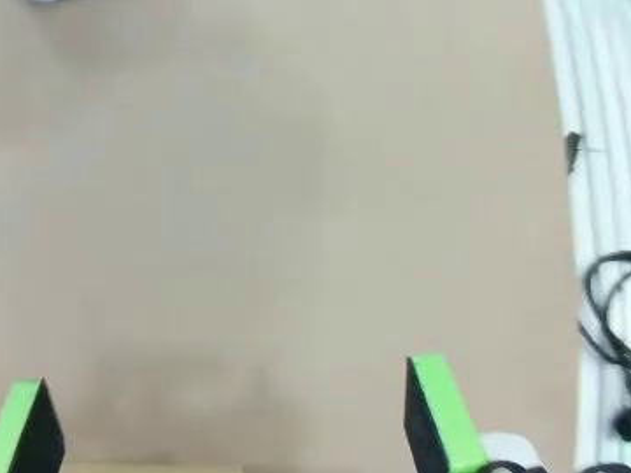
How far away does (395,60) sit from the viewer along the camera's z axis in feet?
1.594

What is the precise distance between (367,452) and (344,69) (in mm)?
282

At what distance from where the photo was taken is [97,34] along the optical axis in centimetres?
45.6

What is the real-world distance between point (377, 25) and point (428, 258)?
0.619ft

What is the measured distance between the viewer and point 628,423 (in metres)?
0.568

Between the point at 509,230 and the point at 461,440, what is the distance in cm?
37.9

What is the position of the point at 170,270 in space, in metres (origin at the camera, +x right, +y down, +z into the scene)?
(-0.098, 0.024, 0.429)

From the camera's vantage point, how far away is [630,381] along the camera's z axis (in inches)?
22.78

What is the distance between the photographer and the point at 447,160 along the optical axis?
1.558 feet

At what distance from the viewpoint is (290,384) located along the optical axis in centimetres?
42.5

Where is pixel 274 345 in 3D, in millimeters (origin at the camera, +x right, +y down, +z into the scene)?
(-27, 75, 429)

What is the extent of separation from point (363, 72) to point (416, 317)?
18.9cm

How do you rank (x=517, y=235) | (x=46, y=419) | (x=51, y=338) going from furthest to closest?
(x=517, y=235) > (x=51, y=338) > (x=46, y=419)

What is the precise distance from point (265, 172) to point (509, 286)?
0.199 m

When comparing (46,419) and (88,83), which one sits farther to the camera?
(88,83)

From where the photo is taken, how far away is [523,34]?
510 mm

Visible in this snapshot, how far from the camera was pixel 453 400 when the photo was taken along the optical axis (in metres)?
0.125

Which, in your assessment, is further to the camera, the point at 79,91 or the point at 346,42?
the point at 346,42

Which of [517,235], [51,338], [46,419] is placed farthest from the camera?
[517,235]

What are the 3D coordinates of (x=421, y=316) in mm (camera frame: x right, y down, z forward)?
(76, 57, 448)

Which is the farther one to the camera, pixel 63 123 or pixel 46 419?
pixel 63 123

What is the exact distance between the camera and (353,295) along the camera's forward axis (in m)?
0.444

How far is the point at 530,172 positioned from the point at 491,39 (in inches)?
4.59
